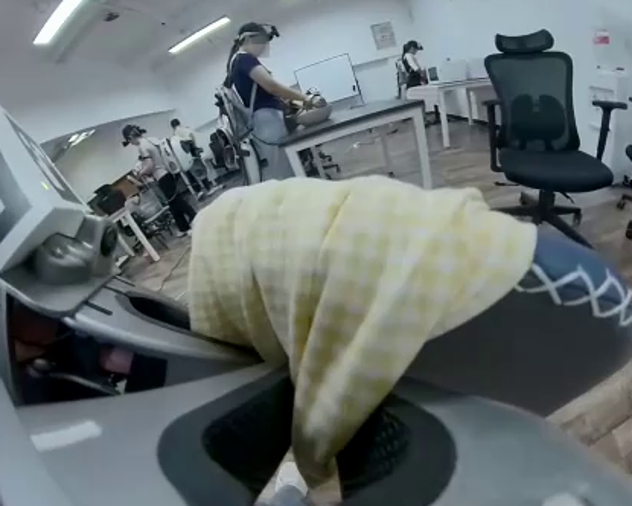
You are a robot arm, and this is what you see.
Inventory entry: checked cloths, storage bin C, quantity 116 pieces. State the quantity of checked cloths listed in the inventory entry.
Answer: The entry lists 116 pieces.
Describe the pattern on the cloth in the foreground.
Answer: It has a pale yellow and white checked pattern.
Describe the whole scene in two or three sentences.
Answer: A soft cloth hangs in the foreground, close to grey equipment with dark openings. Behind it is a bright white-walled room where several people wearing headgear stand at tables or workstations. An empty black office chair with a headrest stands on the right.
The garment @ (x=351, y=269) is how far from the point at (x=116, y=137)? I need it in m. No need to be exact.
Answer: The distance is about 6.9m.
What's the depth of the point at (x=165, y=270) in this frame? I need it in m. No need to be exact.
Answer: Looks like 2.1m.
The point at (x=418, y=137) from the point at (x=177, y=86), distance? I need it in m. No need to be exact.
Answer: It comes to 5.4m.
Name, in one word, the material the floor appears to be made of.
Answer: Wood
